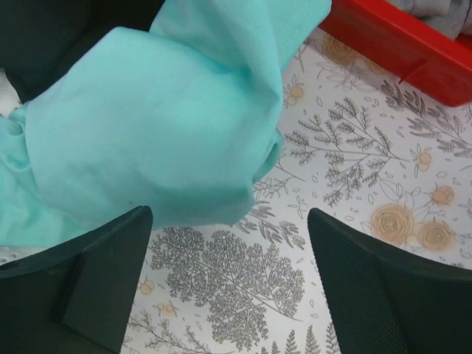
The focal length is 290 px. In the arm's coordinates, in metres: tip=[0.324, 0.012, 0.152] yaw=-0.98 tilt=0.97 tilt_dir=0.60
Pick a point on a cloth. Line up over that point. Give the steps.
Cloth: pixel (184, 153)
Going straight down, the gripper lands at: (227, 214)
Error right in the image ≈ -0.022 m
Error up in the image ≈ 0.032 m
Image right, in the arm's axes = (cos(yaw), sin(yaw)) = (cos(-0.98), sin(-0.98)) = (0.557, -0.830)
Image up, in the arm's axes = (-sin(yaw), cos(yaw)) = (0.830, 0.557)
Move = error right × image right + error up × image up = -0.022 × (0.557, -0.830) + 0.032 × (0.830, 0.557) = (0.014, 0.036) m
Target = tip + move = (0.324, 0.012) + (0.014, 0.036) = (0.338, 0.048) m
Length of the move = √(0.014² + 0.036²) = 0.039 m
Lined up already (within 0.02 m)? 0.039 ≥ 0.02, so no
